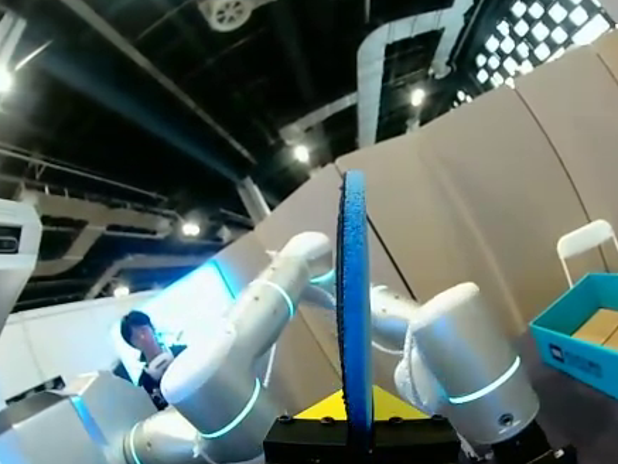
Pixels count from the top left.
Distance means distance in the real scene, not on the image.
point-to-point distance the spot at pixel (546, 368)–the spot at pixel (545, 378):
0.043 metres
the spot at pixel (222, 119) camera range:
4.655 metres
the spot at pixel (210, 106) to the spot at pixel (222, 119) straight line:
0.432 metres
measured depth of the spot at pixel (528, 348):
0.719 metres
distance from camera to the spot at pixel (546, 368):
0.565 metres
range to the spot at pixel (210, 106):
4.245 metres
